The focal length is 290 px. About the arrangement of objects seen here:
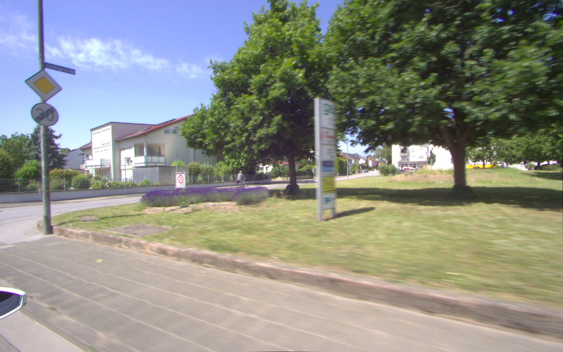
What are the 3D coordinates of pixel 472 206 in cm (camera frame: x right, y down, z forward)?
(640, 80, 967)

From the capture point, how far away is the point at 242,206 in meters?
10.1

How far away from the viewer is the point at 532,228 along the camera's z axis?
5.72 meters

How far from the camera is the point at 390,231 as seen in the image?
5.46 meters

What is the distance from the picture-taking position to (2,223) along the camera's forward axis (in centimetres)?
965

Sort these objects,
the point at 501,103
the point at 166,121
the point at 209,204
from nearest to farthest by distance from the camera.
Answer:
the point at 501,103 → the point at 209,204 → the point at 166,121

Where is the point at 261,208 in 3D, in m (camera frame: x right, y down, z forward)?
(-0.69, 0.90, 9.98)

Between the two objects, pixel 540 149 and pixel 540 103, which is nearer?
pixel 540 103

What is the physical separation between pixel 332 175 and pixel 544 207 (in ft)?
23.9

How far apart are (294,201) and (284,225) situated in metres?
5.44

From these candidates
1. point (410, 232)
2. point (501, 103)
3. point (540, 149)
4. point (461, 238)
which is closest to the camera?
point (461, 238)

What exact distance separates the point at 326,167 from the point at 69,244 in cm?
612

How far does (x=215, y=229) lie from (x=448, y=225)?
492 centimetres

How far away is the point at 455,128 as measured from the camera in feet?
42.8

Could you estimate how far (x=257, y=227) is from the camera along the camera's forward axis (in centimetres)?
628

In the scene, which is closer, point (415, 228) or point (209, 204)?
point (415, 228)

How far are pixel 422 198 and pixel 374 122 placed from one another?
5011 millimetres

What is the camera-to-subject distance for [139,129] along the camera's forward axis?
145 feet

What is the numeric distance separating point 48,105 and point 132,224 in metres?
3.85

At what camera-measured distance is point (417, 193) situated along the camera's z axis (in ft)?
51.6

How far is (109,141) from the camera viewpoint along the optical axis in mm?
42587

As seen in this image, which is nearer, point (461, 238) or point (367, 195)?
point (461, 238)

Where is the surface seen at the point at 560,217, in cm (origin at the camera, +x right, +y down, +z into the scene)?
(672, 85, 695)
